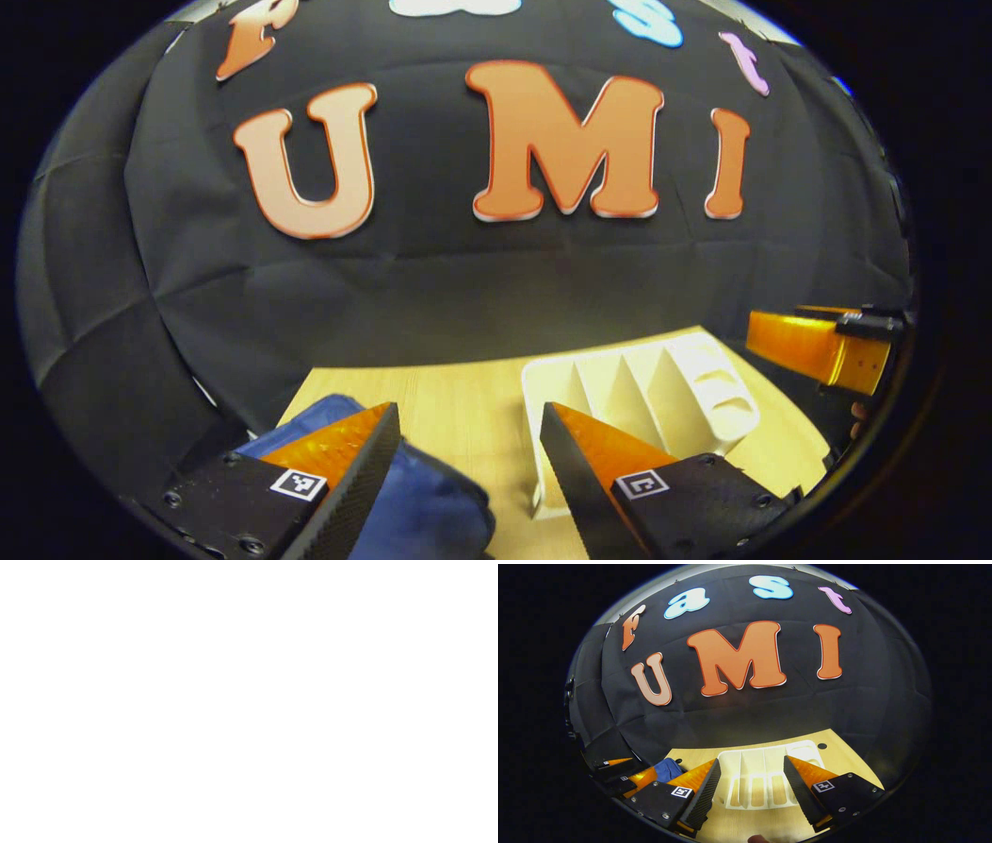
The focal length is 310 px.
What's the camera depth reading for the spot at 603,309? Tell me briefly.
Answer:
Depth: 28.0 inches.
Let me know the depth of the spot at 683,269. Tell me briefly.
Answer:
Roughly 27.1 inches from the viewpoint.
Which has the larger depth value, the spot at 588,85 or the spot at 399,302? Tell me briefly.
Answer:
The spot at 399,302 is farther.
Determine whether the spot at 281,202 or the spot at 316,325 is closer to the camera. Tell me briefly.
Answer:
The spot at 281,202 sits closer.
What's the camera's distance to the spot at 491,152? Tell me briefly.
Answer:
About 18.2 inches.
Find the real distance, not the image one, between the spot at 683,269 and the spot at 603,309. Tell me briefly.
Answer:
~10.0 inches
